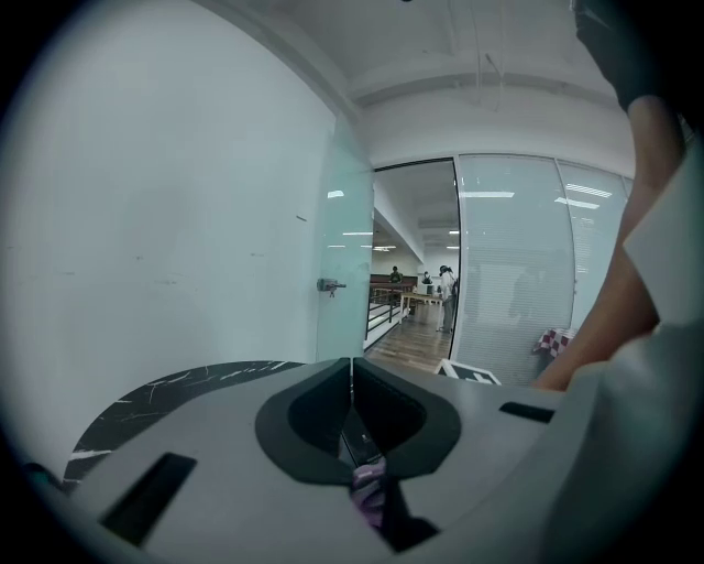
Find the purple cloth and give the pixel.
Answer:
[371,488]

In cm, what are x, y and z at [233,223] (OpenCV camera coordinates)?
(-53.7, -25.9, 64.7)

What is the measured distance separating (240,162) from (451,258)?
4.203 m

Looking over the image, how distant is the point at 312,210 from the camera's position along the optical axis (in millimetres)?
1060

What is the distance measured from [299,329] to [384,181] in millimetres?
2380

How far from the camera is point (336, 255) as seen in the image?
1308mm

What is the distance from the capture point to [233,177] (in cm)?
60.5

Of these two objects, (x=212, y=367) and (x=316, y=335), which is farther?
(x=316, y=335)

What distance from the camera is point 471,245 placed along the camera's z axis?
4.481ft

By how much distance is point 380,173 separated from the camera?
1930 mm

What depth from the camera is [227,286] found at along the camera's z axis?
64.8cm

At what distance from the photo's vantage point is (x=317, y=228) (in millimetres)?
1112

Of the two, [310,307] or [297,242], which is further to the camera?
[310,307]

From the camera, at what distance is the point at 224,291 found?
639mm

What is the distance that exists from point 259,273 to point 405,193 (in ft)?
9.445

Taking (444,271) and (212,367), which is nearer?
(212,367)

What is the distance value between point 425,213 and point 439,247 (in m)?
0.958

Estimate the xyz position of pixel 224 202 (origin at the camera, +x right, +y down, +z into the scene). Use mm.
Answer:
(-562, -345, 596)
